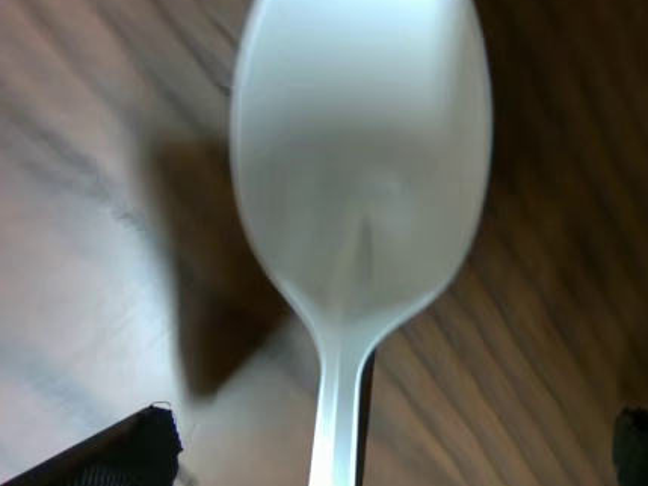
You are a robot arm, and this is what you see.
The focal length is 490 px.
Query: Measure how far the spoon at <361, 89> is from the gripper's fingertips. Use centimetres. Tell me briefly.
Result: The spoon at <361, 89> sits 6.4 centimetres from the gripper's fingertips.
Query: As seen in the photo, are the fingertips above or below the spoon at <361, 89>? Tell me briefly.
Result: The fingertips appear below the spoon at <361, 89> in the photo.
